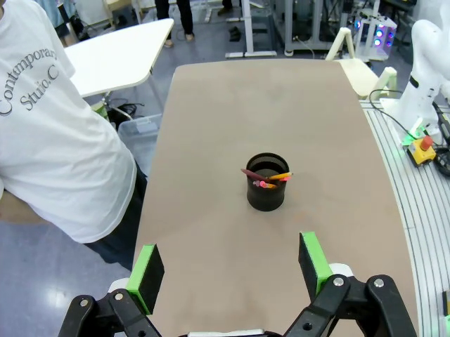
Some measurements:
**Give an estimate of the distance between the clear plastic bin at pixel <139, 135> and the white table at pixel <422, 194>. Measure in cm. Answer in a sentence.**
I get 186.2 cm.

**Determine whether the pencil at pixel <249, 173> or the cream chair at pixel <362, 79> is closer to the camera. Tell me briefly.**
The pencil, it seems.

